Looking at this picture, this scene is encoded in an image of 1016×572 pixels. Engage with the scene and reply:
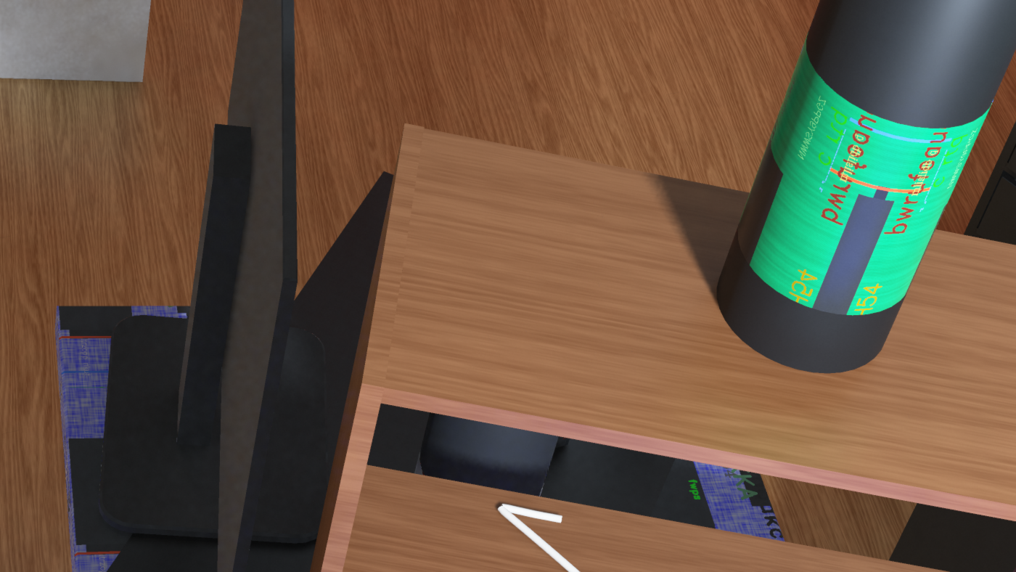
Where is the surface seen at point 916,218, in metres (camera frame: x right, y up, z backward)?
(0.186, 0.031, -0.977)

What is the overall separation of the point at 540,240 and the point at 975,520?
109.1cm

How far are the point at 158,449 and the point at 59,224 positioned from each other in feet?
4.789

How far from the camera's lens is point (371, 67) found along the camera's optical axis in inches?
134.31

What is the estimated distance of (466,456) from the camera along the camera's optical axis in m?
1.408

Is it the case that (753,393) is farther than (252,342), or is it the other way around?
(252,342)

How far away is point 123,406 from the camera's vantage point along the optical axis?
1638 millimetres

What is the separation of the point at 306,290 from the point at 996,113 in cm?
214.6

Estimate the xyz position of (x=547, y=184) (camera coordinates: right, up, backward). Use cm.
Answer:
(2.0, 5.2, -110.2)

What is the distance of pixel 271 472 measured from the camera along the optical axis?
162.0cm

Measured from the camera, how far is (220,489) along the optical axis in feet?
4.902

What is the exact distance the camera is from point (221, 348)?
155.5 centimetres

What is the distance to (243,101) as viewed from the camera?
63.55 inches

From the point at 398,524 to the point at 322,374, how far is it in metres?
0.455

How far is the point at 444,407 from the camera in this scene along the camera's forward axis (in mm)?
980

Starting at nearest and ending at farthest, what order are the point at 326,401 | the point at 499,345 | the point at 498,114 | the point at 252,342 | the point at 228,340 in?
the point at 499,345
the point at 252,342
the point at 228,340
the point at 326,401
the point at 498,114

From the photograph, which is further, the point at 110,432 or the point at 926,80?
the point at 110,432

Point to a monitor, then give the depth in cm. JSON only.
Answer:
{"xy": [231, 336], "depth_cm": 152.1}
